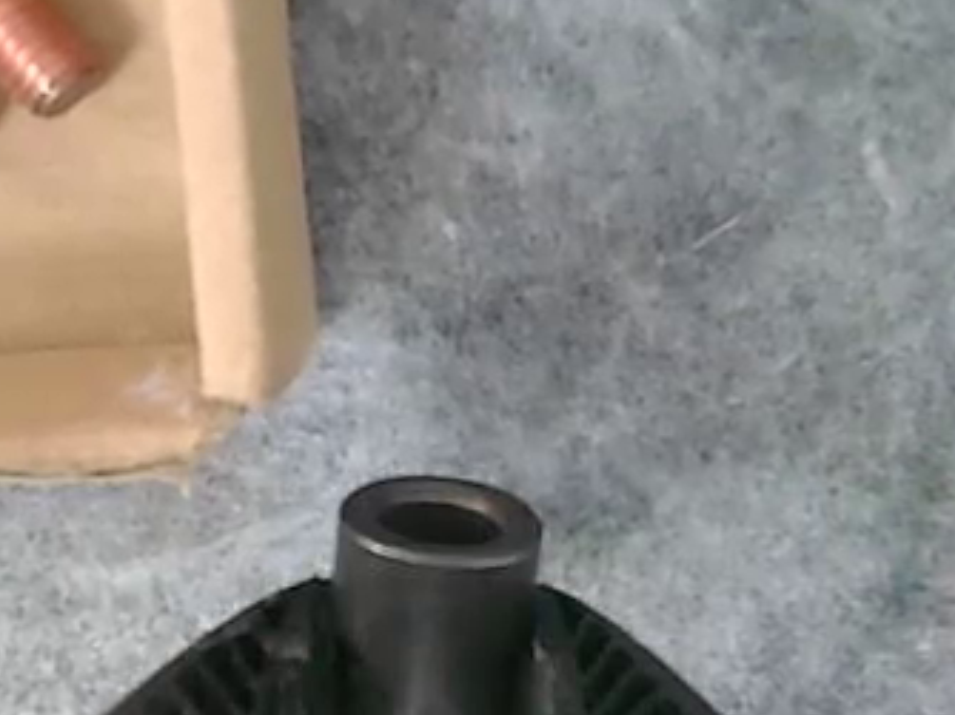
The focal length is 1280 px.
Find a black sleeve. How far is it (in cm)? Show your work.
Pixel: (429, 662)
Edges: (350, 680), (535, 694)
Size in the image = √((535 - 350)² + (694 - 680)²) = 186 px
True size ≈ 1.7 cm
Depth = focal length · true size / size in the image = 1280 · 1.7 / 186 = 11.7 cm
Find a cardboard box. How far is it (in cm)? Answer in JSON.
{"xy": [229, 78], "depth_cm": 10.9}
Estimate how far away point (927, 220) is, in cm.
14.3
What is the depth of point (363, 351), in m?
0.149
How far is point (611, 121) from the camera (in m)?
0.143
